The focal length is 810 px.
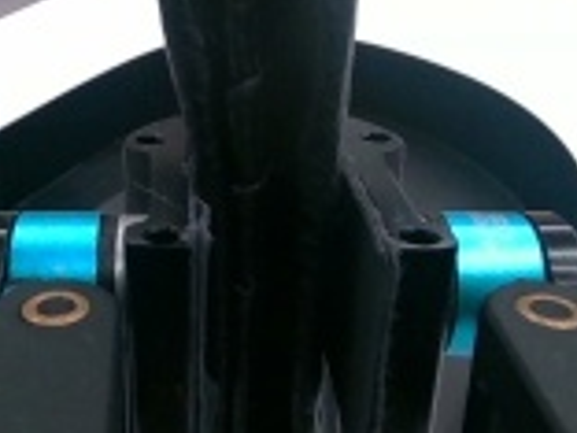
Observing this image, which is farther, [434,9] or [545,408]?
[434,9]

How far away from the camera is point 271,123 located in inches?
3.24

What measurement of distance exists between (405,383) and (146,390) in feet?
0.089

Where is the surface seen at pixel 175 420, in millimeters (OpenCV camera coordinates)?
(-12, 22, 88)

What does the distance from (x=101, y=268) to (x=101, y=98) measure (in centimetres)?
18.5

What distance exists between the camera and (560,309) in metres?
0.075

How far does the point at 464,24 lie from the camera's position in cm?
40.0

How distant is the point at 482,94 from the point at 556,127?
2.41 inches

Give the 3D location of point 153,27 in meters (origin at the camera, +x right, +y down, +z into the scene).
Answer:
(-0.066, -0.091, 0.381)

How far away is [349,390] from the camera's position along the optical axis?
0.086 m

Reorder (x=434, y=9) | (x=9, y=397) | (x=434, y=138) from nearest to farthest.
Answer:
1. (x=9, y=397)
2. (x=434, y=138)
3. (x=434, y=9)

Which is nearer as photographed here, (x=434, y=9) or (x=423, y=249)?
(x=423, y=249)

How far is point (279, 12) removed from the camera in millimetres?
79

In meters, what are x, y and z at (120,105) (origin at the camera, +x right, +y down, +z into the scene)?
(-0.058, -0.038, 0.269)

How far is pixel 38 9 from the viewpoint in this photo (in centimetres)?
40.3

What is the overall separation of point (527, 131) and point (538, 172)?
0.015 metres

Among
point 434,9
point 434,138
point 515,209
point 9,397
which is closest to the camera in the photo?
point 9,397

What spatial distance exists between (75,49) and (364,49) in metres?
0.141

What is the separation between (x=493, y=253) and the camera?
83mm

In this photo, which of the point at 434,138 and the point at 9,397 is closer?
the point at 9,397

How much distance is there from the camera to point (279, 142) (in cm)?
8.3

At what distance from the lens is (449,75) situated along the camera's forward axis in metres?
0.285

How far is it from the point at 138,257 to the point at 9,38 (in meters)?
0.326
